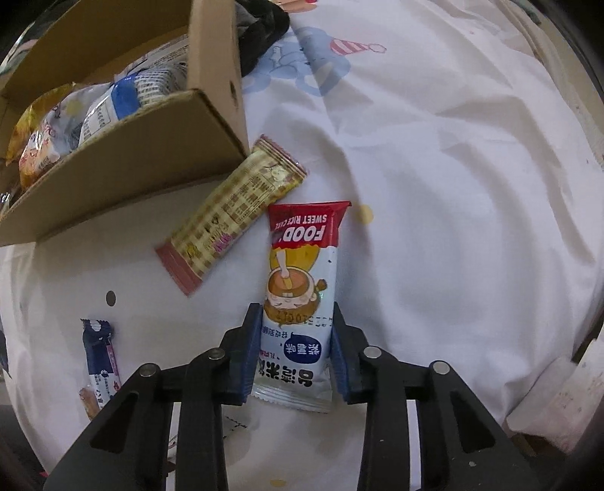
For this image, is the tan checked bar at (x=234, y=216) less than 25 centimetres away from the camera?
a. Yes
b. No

a. Yes

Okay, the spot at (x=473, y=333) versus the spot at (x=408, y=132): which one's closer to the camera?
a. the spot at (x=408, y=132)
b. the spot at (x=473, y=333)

b. the spot at (x=473, y=333)

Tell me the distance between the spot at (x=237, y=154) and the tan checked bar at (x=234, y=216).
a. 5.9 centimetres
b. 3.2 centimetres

b. 3.2 centimetres

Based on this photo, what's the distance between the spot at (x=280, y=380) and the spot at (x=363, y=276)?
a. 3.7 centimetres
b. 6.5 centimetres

b. 6.5 centimetres

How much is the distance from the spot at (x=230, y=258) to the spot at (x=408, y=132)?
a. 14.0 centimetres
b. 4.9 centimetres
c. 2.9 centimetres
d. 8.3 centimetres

a. 14.0 centimetres

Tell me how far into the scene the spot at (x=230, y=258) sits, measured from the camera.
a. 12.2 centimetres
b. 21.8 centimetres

a. 12.2 centimetres

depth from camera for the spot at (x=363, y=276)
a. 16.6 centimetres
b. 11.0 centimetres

b. 11.0 centimetres

